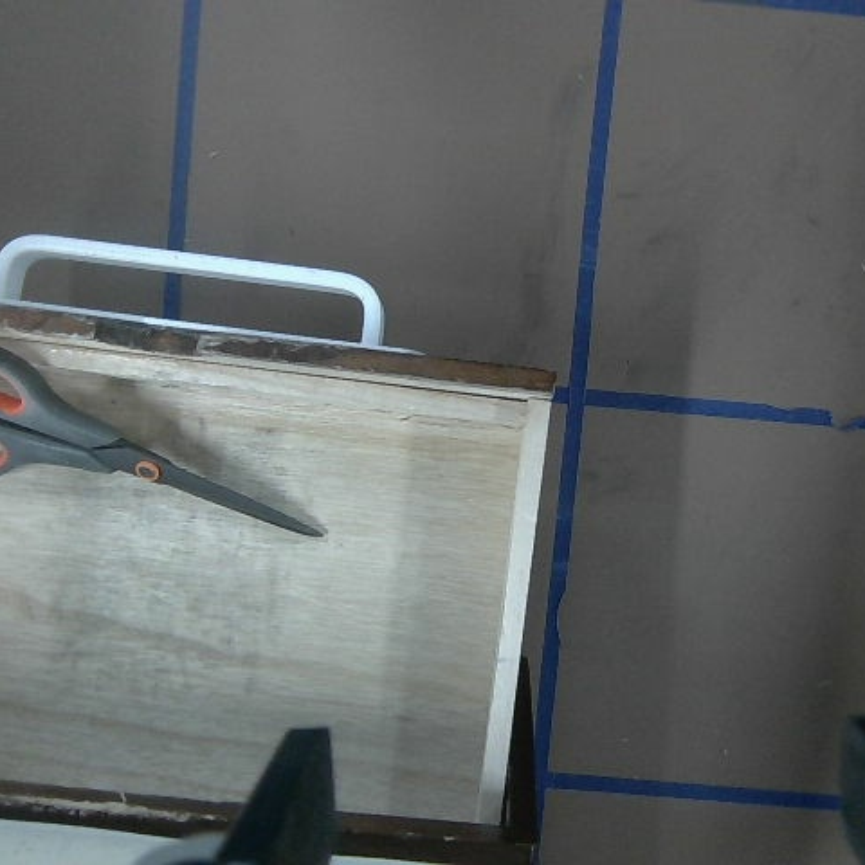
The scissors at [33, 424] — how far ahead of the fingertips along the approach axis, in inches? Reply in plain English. The along-axis distance from the fingertips to the scissors at [33, 424] works out to 7.7 in.
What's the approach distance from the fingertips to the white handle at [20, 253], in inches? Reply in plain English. The forward offset of the white handle at [20, 253] from the gripper's fingertips along the gripper's pointing direction is 8.2 in.
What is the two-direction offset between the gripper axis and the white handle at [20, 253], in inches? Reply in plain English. The sideways and vertical offset from the gripper's axis to the white handle at [20, 253] is 8.9 in left and 4.6 in up.
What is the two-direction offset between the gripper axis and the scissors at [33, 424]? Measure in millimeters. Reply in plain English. The sideways and vertical offset from the gripper's axis to the scissors at [33, 424] is 217 mm left and 44 mm up.
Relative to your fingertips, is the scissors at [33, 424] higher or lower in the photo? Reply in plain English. The scissors at [33, 424] is higher in the photo.
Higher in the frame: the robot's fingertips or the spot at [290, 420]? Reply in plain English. The spot at [290, 420] is higher in the frame.
